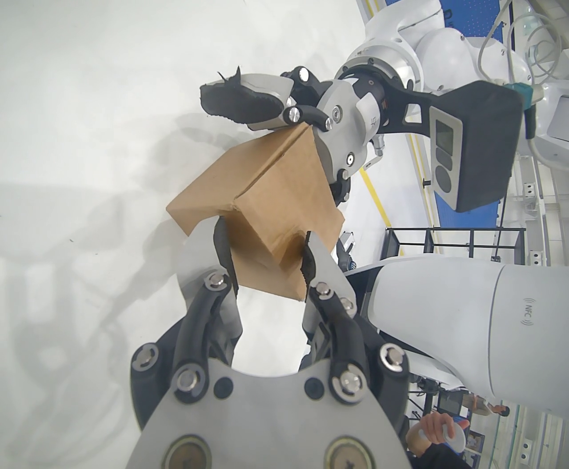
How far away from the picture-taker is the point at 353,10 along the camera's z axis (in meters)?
0.375

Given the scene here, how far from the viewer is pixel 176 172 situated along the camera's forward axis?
151 millimetres

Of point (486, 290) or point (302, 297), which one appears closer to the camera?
point (302, 297)

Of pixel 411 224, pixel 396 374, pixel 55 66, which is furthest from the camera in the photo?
pixel 411 224

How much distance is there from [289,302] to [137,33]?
0.270m

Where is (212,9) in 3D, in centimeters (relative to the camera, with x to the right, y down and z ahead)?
(-5.0, -19.2, 16.4)

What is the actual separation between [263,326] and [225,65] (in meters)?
0.250

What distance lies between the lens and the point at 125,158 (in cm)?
12.7

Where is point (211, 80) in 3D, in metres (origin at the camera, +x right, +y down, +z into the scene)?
(-0.049, -0.129, 0.168)

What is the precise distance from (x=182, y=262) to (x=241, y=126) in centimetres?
15.2

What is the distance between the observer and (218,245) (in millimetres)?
99

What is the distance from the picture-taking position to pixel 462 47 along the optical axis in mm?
170

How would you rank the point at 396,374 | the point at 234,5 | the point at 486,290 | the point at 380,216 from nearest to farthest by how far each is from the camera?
the point at 396,374 < the point at 234,5 < the point at 486,290 < the point at 380,216

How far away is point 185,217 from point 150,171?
0.039 m

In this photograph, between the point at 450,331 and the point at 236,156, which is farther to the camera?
the point at 450,331

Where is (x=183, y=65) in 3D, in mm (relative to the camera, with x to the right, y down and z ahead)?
(-65, -127, 150)

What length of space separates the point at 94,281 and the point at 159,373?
0.293ft

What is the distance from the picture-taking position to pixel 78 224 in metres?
0.111

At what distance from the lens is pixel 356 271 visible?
63.6cm

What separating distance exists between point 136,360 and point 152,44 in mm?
186

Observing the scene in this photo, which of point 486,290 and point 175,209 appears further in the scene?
point 486,290

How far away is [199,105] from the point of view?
16.2 cm

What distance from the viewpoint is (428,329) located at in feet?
1.107
